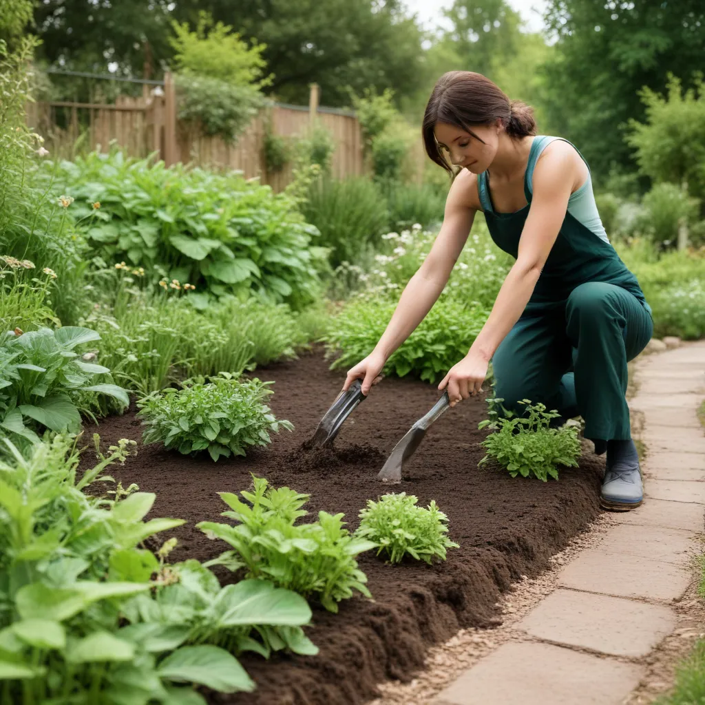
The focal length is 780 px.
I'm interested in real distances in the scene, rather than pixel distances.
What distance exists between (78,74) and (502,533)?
9583mm

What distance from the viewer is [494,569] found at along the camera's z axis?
80.0 inches

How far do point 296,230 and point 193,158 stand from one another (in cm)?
384

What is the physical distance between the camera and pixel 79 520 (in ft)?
4.90

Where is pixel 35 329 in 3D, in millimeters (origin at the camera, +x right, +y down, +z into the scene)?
(-1171, -85, 2896)

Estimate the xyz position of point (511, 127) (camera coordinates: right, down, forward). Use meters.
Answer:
(0.54, -0.76, 2.65)

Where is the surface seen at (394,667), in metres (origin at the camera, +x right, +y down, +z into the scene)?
(0.09, 0.64, 1.60)

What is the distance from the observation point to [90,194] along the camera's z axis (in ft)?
16.1

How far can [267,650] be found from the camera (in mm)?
1459

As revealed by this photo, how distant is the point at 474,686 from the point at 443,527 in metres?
0.46

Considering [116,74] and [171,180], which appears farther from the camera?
[116,74]

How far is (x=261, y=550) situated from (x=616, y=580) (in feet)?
3.40

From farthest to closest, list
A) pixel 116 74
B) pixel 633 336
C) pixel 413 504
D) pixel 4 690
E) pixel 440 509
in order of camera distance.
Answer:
1. pixel 116 74
2. pixel 633 336
3. pixel 440 509
4. pixel 413 504
5. pixel 4 690

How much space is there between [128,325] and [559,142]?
217cm

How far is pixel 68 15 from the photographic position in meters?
20.9

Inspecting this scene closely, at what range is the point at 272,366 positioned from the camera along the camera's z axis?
14.8 ft

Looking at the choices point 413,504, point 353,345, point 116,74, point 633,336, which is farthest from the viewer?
point 116,74

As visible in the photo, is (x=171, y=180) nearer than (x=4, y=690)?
No

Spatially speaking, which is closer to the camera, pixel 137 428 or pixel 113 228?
pixel 137 428

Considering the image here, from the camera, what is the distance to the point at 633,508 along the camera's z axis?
108 inches

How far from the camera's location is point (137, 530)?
1465mm

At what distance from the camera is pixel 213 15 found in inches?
907

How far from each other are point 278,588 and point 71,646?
451 millimetres
